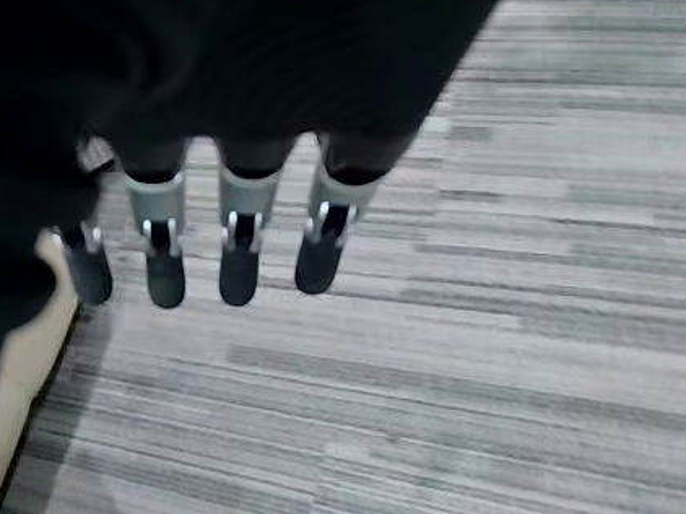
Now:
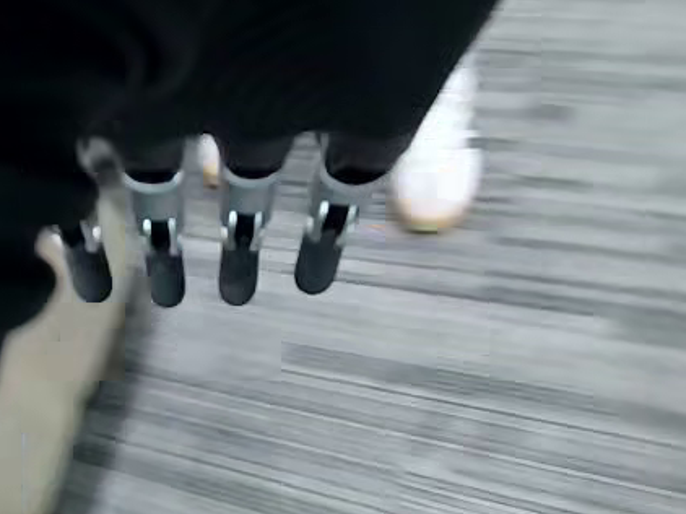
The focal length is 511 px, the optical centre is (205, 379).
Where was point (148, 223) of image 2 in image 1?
on the gripper
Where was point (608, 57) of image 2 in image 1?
[524, 82]
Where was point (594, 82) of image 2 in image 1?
[510, 104]
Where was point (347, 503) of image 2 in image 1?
[276, 487]
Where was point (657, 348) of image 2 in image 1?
[559, 342]
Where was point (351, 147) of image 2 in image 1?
on the gripper
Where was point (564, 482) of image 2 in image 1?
[473, 464]
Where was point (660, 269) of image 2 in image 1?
[564, 271]
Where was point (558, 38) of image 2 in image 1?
[479, 65]
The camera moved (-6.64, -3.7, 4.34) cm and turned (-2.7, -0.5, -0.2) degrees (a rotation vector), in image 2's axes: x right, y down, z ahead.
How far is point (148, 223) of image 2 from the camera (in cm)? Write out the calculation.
Match in image 1: it moves with the camera, so can't triangulate
Estimated depth: about 15.7 cm
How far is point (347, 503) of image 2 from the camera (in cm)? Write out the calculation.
Match in image 1: (276, 487)
Lens distortion: small
With the camera's turn undone = (276, 487) rotated by (2.7, 0.5, 0.2) degrees = (280, 462)
Disparity in x = 280 - 347 = -67 px
Pixels from centre = 280 - 205 = 75 px
Depth = (focal length * move right - pixels from centre * move ahead) / disparity = (511 * (-6.64) - 75 * 4.34) / (-67) = (-3393.04 - 325.5) / (-67) = -3718.54 / (-67) = 55.5 cm
